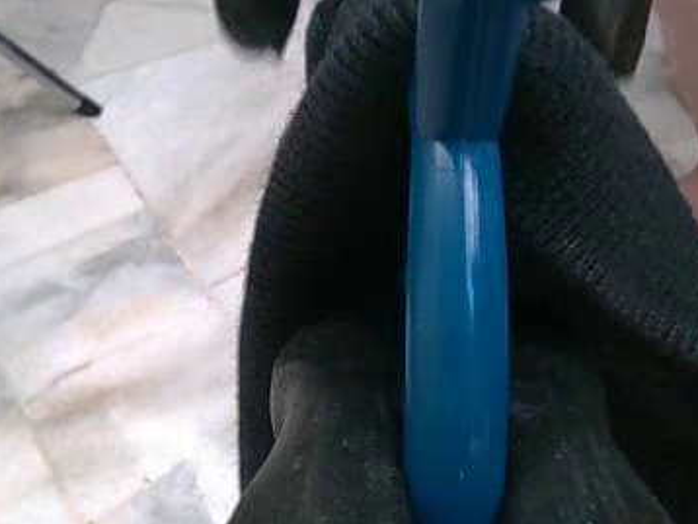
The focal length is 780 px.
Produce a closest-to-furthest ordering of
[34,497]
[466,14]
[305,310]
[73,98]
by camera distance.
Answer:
[466,14] → [305,310] → [34,497] → [73,98]

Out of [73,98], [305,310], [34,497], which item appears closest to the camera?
[305,310]

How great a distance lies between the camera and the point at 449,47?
0.217 ft

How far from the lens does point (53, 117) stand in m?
1.284

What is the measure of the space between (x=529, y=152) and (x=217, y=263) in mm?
1004

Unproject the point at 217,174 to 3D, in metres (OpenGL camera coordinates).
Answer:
(-0.192, 0.126, -1.164)

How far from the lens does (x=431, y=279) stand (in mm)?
68

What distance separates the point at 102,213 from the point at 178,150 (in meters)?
0.149

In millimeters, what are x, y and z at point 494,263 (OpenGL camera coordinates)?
(13, 0, -69)

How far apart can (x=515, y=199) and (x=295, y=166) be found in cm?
2.4

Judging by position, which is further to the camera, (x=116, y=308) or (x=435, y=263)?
(x=116, y=308)

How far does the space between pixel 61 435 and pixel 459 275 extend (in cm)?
96.3

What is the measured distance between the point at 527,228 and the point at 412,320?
20mm

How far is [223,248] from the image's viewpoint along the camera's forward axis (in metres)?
1.081

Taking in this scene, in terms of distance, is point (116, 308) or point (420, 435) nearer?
point (420, 435)

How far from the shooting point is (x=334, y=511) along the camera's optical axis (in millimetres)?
59

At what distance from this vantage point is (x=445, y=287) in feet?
0.222

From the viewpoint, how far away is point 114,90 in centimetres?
130.6

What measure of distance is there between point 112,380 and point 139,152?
1.278 feet

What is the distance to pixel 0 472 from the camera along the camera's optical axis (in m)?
0.919

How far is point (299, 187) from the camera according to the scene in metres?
0.088

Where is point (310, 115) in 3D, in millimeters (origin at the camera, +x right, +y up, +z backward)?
(-4, 15, -84)

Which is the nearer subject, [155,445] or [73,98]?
[155,445]
